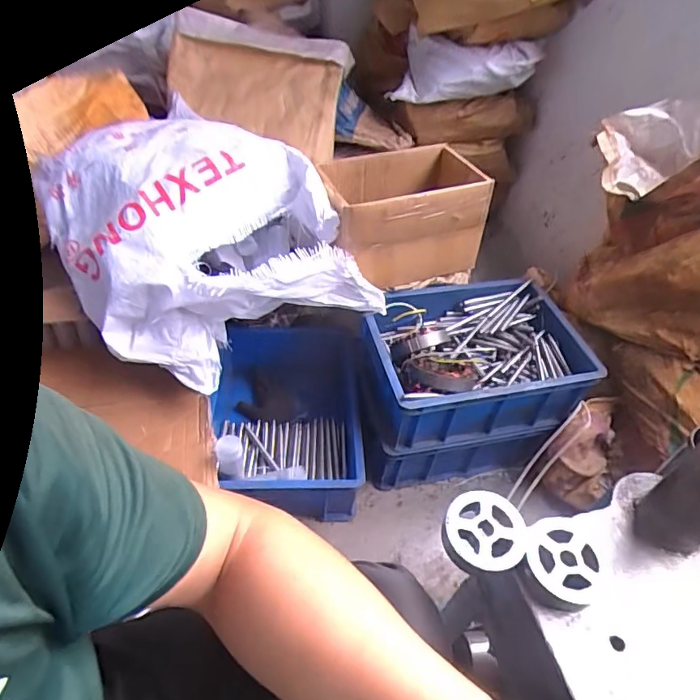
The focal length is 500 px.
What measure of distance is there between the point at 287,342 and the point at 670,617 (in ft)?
2.835

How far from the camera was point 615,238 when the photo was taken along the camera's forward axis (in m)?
1.146

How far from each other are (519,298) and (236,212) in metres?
0.625

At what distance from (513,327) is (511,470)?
1.061ft

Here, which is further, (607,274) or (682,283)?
(607,274)

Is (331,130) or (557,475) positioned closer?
(557,475)

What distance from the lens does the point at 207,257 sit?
915 mm

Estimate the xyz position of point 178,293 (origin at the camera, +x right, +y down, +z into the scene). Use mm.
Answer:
(-296, -97, 856)

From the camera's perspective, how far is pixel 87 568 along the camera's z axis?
265 millimetres

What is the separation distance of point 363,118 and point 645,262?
0.912 metres

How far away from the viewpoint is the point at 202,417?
98.1cm

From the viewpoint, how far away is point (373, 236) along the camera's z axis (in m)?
0.924

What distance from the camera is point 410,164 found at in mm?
1059

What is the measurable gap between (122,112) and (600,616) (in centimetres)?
154.8

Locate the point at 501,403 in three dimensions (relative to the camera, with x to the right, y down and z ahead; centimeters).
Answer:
(27.4, 9.6, 89.3)

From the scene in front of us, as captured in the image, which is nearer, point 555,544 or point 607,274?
point 555,544

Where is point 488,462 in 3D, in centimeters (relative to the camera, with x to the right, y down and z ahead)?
(29.1, 23.6, 104.2)

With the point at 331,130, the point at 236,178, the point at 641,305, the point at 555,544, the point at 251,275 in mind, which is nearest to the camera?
the point at 555,544

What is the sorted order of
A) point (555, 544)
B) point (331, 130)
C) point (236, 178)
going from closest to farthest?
point (555, 544)
point (236, 178)
point (331, 130)

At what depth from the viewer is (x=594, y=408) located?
1.016 m

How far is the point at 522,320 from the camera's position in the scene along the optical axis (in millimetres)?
1058

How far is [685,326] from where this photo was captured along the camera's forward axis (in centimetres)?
101.5

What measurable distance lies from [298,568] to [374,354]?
0.576m
